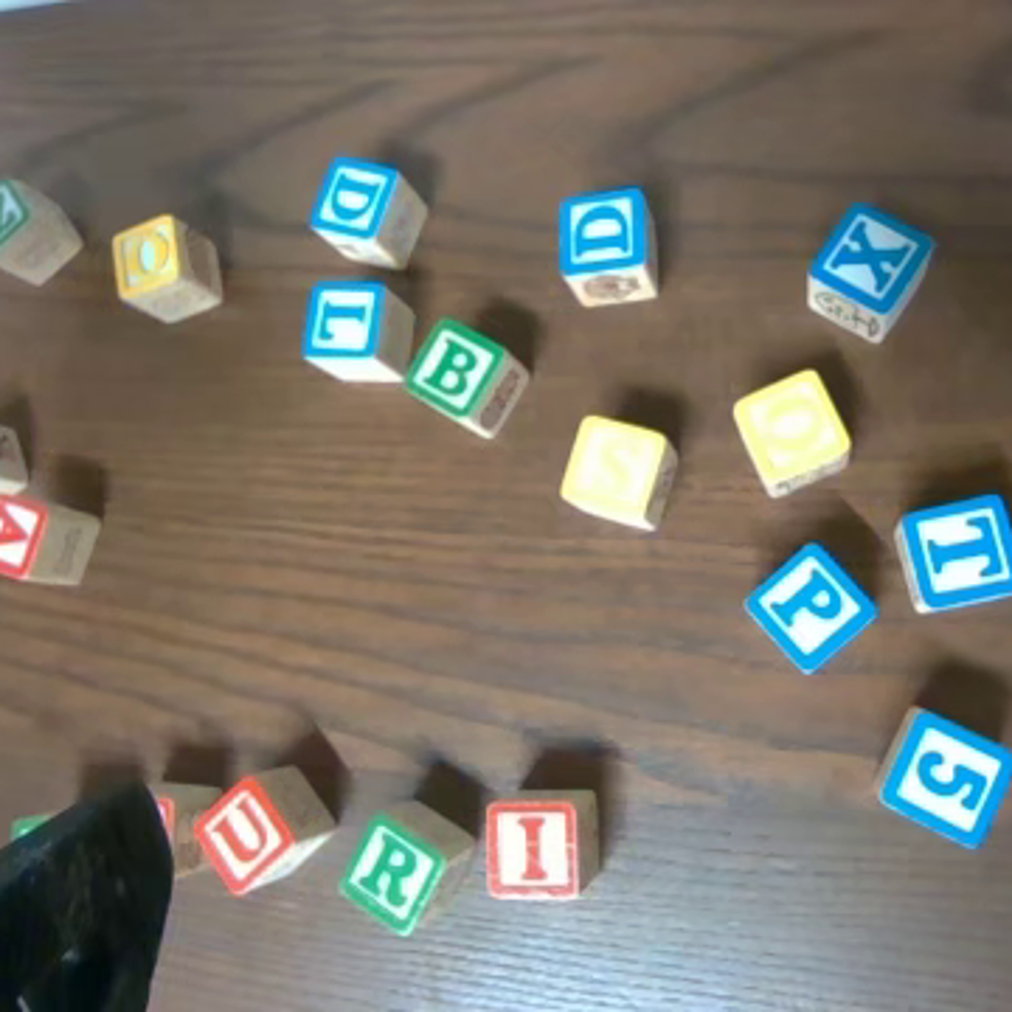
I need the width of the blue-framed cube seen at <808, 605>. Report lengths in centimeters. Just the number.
2.9
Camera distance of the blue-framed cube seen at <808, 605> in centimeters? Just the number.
28.3
